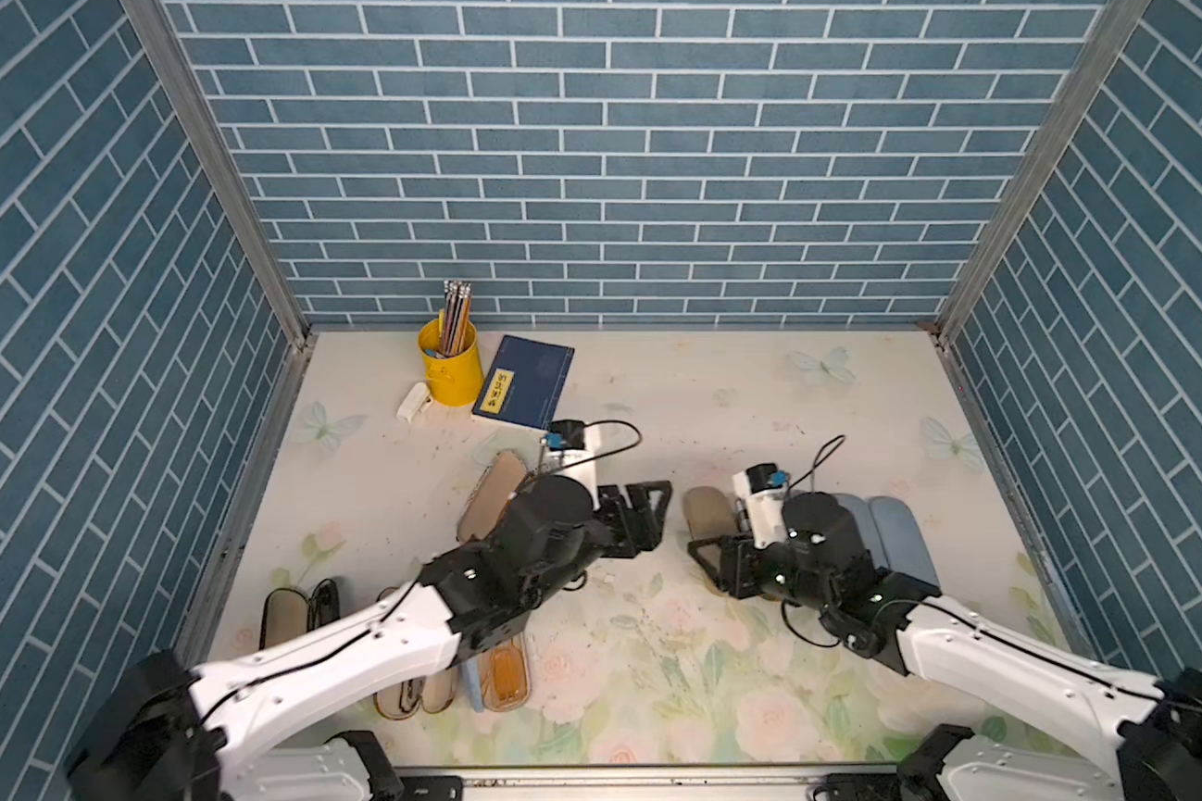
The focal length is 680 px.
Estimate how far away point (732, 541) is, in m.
0.753
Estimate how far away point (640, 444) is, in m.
0.597
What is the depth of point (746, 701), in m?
0.834
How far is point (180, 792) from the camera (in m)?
0.380
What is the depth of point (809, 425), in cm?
111.2
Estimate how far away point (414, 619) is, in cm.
53.3
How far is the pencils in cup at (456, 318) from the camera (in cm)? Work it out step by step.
Endpoints: (454, 358), (458, 279)
Physical span: about 12.5 cm
Span in the image = sqrt((458 - 454)^2 + (358 - 279)^2) = 79 px
Depth = focal length * physical span / span in the image = 680 * 12.5 / 79 = 107.6 cm
